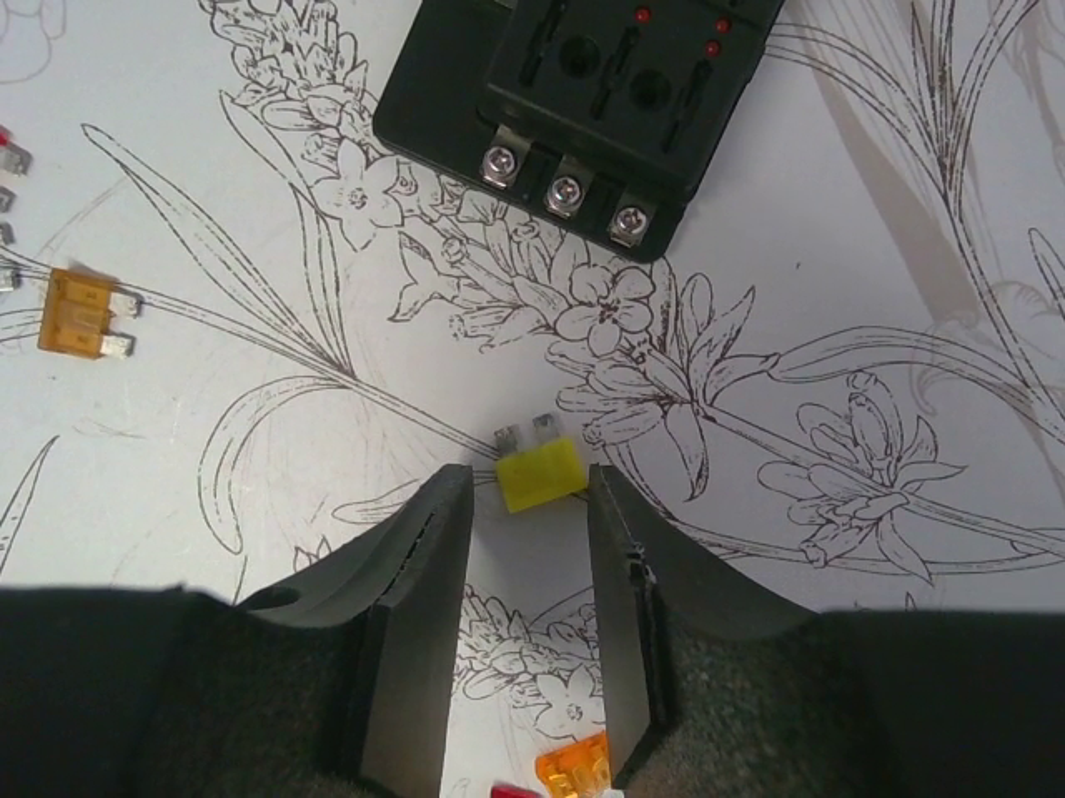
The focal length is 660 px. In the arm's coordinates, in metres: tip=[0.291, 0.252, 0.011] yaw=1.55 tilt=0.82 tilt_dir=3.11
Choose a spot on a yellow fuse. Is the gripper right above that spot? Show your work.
Yellow fuse: at (538, 474)
Going straight down, the gripper lands at: (513, 480)
Error right in the picture ≈ 0.006 m
Error up in the picture ≈ 0.001 m
Picture right, in the arm's axes = (cos(yaw), sin(yaw)) = (cos(1.55), sin(1.55)) = (0.021, 1.000)
Picture up, in the arm's axes = (-sin(yaw), cos(yaw)) = (-1.000, 0.021)
Move = error right * picture right + error up * picture up = 0.006 * (0.021, 1.000) + 0.001 * (-1.000, 0.021) = (-0.001, 0.006) m
Target = tip + move = (0.291, 0.252) + (-0.001, 0.006) = (0.290, 0.258) m
Distance to move = sqrt((-0.001)^2 + 0.006^2) = 0.006 m
Lined up (within 0.02 m)? 0.006 < 0.02, so yes
